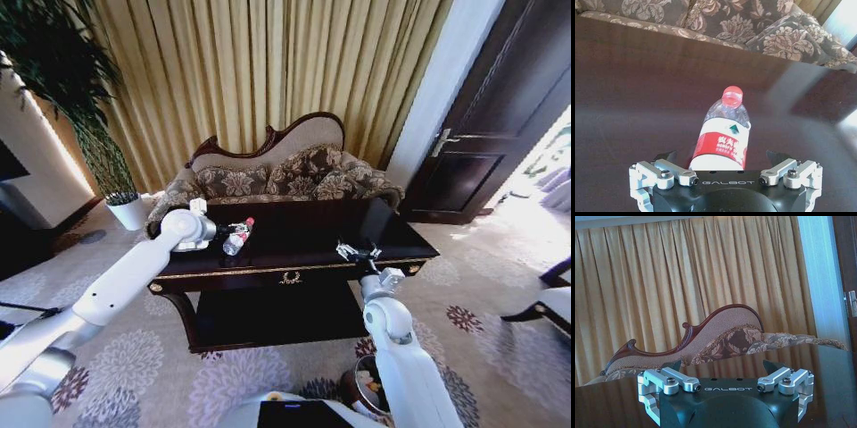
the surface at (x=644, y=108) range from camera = 11.0 inches
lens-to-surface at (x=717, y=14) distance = 50.7 inches
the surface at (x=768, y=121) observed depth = 14.2 inches
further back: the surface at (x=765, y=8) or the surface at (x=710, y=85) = the surface at (x=765, y=8)
